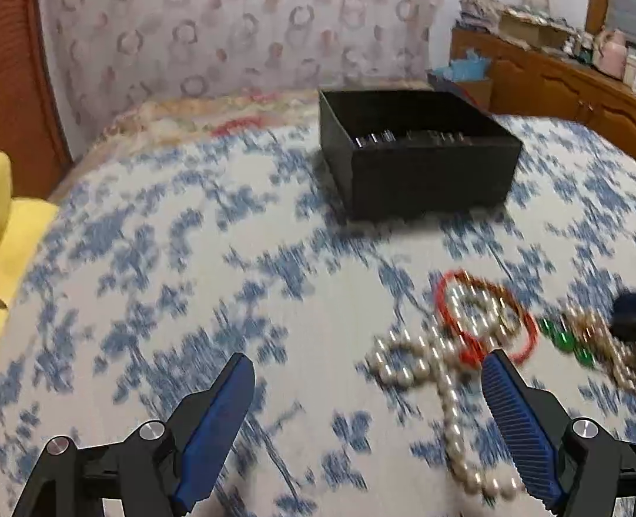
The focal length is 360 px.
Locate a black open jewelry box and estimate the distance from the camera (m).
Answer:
(417,150), 0.211 m

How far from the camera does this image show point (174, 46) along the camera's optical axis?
1.64 metres

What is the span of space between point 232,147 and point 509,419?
337 millimetres

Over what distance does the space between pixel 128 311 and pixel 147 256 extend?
0.160 ft

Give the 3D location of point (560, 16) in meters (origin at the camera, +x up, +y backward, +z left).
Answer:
(1.447, -1.397, -1.346)

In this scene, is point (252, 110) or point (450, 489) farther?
point (252, 110)

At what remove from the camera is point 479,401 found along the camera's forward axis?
14.4cm

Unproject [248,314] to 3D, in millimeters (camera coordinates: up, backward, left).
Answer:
(-30, -191, 37)

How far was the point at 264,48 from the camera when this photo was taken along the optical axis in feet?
5.88

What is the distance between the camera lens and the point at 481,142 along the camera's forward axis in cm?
21.4

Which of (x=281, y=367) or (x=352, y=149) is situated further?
(x=352, y=149)

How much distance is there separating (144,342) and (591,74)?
1771 millimetres

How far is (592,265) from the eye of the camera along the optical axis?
0.20m

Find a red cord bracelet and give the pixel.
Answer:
(482, 318)

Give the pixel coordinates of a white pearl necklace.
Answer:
(452, 409)

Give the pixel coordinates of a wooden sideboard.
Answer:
(605, 103)

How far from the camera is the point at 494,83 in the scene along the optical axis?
5.462 ft

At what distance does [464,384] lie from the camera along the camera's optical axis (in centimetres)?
15.1

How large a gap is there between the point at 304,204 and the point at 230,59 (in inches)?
75.93

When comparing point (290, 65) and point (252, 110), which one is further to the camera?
point (290, 65)

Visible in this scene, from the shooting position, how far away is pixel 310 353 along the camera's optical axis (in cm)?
17.1
